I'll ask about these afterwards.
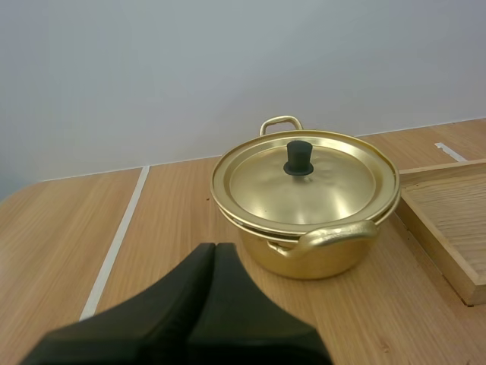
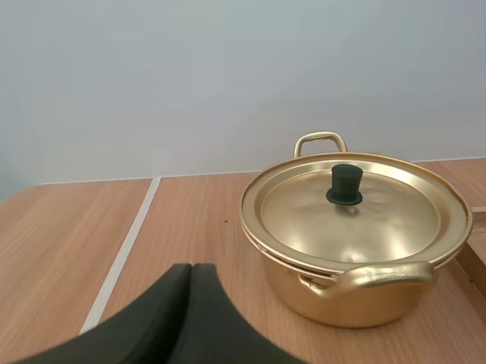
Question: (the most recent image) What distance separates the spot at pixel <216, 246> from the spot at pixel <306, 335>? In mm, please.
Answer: About 133 millimeters

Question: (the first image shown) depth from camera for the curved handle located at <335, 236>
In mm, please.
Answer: About 185 millimeters

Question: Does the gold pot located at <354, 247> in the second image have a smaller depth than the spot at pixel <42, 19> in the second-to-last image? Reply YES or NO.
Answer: YES

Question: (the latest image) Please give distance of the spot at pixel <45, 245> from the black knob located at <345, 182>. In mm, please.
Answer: About 328 millimeters

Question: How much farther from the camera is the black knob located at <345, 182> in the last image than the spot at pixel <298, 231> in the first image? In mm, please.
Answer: 54 millimeters

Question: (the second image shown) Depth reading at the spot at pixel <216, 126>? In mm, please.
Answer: About 470 millimeters

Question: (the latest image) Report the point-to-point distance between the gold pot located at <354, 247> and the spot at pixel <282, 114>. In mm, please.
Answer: About 261 millimeters

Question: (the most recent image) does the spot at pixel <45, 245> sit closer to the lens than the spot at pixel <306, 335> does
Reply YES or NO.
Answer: NO

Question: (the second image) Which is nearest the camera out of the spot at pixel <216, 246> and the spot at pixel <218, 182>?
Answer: The spot at pixel <216, 246>

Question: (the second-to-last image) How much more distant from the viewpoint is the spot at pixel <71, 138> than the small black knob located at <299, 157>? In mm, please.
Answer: About 195 millimeters

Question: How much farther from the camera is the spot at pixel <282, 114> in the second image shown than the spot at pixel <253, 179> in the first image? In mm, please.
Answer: 181 millimeters

